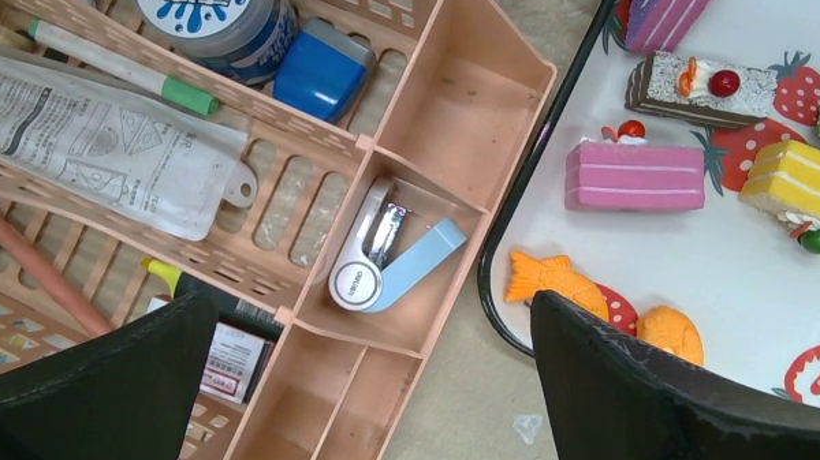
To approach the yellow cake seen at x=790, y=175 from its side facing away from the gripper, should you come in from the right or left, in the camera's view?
right
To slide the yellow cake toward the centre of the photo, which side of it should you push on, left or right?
right
